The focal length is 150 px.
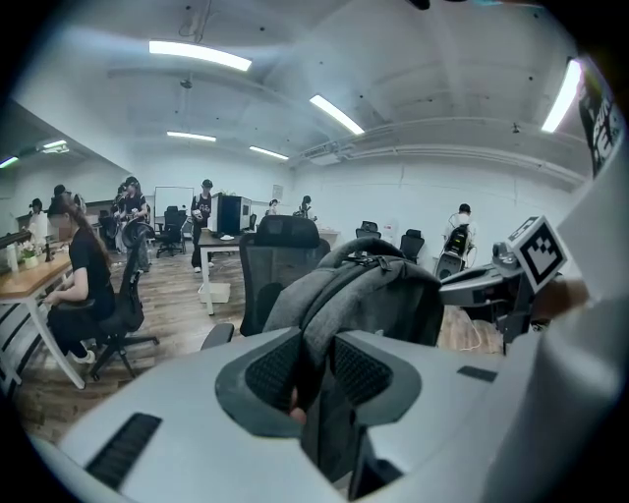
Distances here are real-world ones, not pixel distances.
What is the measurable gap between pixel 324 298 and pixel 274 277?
728mm

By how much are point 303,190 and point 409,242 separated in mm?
4266

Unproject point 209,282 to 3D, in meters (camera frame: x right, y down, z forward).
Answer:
(-1.598, 0.454, 1.985)

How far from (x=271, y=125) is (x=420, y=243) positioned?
15.665 ft

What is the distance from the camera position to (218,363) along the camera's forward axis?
6.0 centimetres

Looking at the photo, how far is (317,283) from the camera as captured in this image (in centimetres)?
11.6

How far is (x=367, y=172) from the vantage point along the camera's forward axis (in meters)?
3.621

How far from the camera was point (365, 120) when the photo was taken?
2.653 metres

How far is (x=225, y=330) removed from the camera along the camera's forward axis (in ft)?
1.599

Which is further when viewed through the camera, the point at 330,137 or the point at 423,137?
the point at 330,137

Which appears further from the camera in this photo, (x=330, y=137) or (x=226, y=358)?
(x=330, y=137)

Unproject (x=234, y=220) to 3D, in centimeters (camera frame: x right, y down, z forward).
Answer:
(-98.4, -40.2, 168.7)

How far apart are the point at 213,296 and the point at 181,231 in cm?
288.7

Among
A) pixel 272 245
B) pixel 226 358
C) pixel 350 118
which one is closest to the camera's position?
pixel 226 358

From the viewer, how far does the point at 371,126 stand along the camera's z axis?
109.74 inches

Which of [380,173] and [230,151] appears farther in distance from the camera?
[230,151]

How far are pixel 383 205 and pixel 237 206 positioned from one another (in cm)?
321.6

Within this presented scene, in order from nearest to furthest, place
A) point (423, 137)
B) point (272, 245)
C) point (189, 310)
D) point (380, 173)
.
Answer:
1. point (272, 245)
2. point (189, 310)
3. point (423, 137)
4. point (380, 173)

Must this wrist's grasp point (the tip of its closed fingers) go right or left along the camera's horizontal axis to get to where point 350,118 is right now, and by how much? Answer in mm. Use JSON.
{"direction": "right", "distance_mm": 614}

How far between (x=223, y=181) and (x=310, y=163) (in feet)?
10.641

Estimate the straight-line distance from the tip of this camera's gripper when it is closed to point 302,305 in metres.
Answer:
0.022

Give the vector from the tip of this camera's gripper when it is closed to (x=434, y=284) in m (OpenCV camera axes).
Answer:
(0.172, -0.006, 0.073)

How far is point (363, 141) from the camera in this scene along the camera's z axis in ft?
10.593

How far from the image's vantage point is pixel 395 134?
265.9 centimetres

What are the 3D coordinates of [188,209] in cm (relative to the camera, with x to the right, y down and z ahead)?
(-408.7, -140.9, 387.4)

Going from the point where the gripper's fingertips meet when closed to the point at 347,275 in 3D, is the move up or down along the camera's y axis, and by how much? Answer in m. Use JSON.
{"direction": "up", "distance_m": 0.035}

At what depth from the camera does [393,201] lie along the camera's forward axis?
3189 mm
